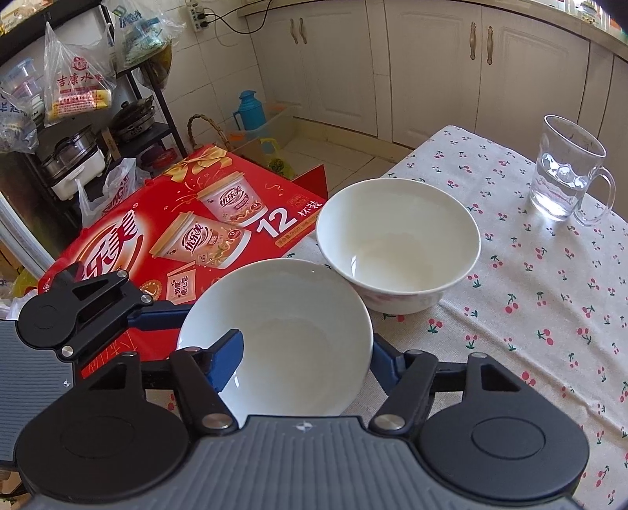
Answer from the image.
Which is farther away in this picture, point [293, 276] or the red carton @ [185, 235]? Format: JSON -> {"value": "red carton @ [185, 235]"}
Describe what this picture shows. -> A black and grey gripper holds a white bowl beside another white bowl, a red box and a glass mug on a patterned tablecloth in a kitchen.
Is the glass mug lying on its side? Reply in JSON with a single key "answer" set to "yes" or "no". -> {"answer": "no"}
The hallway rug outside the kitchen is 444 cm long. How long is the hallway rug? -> The hallway rug is 444 cm long.
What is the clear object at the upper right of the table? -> A glass mug with a handle
I want the one farther from the camera, point [250, 348] or the point @ [75, 137]. Format: JSON -> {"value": "point @ [75, 137]"}
